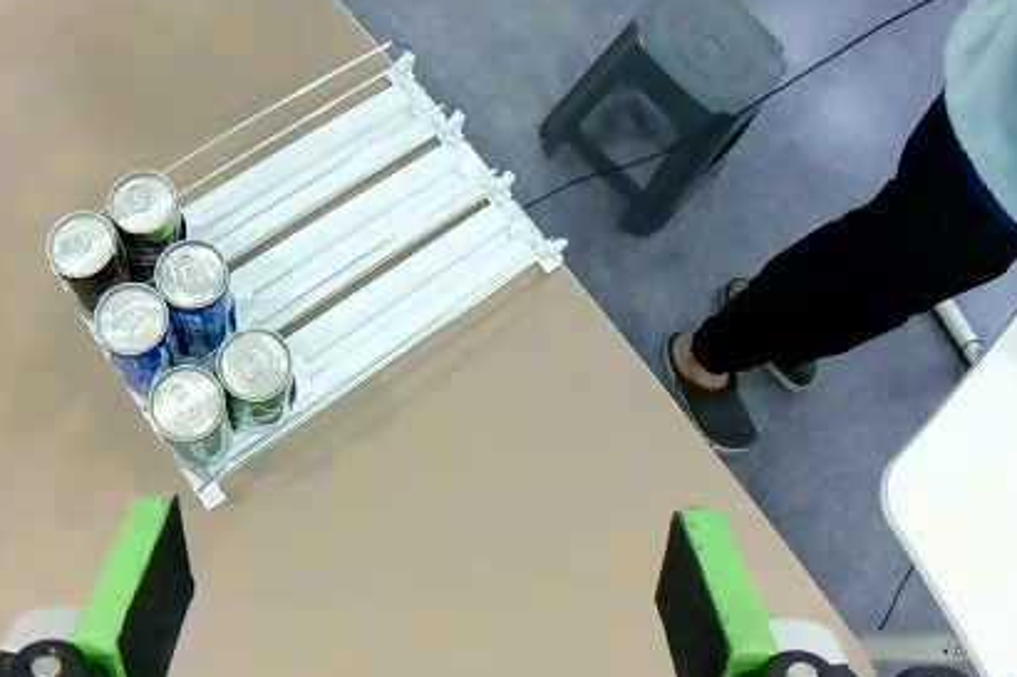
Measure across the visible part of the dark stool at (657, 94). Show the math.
Actual span ≈ 28.4 cm
Edges: (608, 50), (722, 153)
Span in the image = √((722 − 608)² + (153 − 50)²) = 154 px
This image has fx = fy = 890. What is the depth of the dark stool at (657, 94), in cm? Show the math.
Distance from the camera = focal length × actual span / span in the image = 890 × 28.4 / 154 = 164.1 cm
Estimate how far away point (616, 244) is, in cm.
185.3
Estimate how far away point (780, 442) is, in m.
1.775
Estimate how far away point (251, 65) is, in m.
0.835
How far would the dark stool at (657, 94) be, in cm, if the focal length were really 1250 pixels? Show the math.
Distance from the camera = focal length × actual span / span in the image = 1250 × 28.4 / 154 = 230.5 cm
